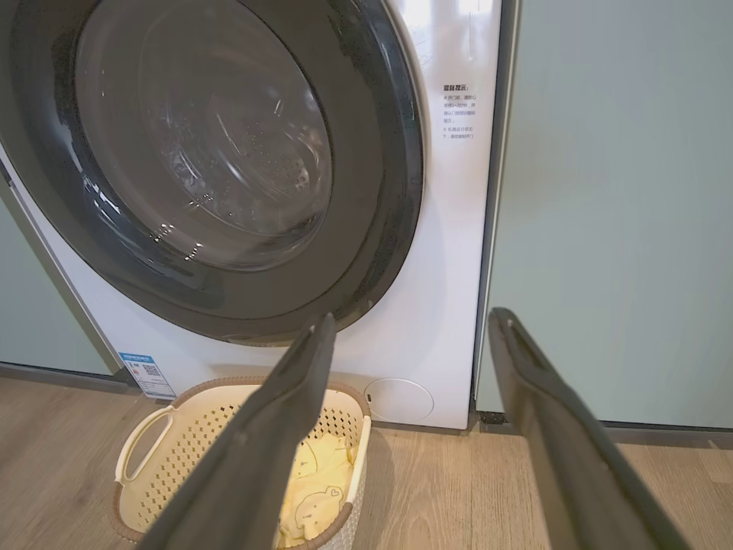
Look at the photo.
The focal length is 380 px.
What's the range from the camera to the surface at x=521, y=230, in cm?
Around 38.8 cm
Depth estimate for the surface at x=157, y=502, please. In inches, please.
Around 20.0 in
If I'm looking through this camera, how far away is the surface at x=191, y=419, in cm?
Around 58.1 cm
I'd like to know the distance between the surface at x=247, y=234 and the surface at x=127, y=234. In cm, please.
Around 15.0 cm
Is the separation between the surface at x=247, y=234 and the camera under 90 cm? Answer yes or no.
Yes
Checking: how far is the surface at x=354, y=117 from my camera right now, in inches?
Around 13.4 in
